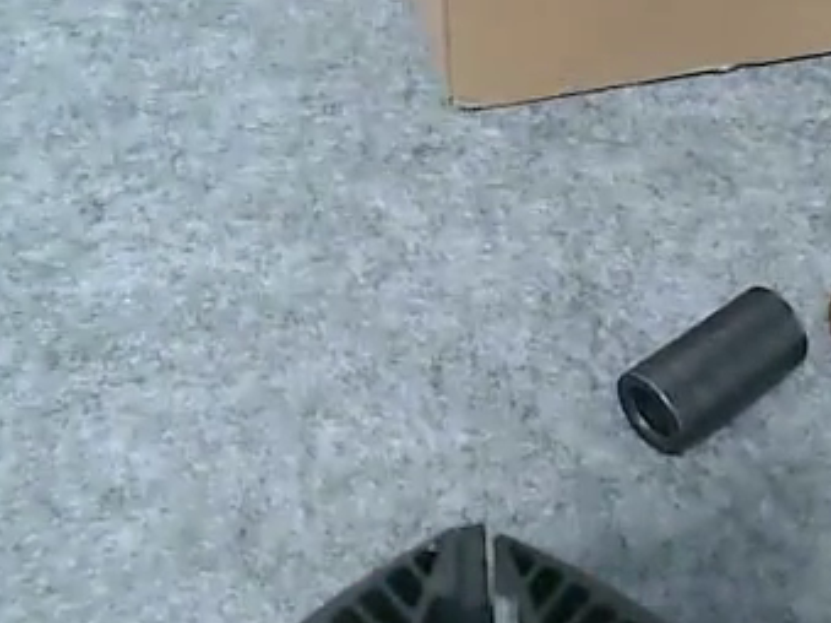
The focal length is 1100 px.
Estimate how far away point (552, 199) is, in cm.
24.4
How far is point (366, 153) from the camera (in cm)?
24.9
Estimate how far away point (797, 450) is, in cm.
21.2
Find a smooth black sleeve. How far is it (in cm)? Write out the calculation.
Location: (712, 374)
Edge pixels: (634, 426), (796, 317)
Span in the image = sqrt((796 - 634)^2 + (426 - 317)^2) = 195 px
Physical span ≈ 3.7 cm
Depth = focal length * physical span / span in the image = 1100 * 3.7 / 195 = 20.9 cm
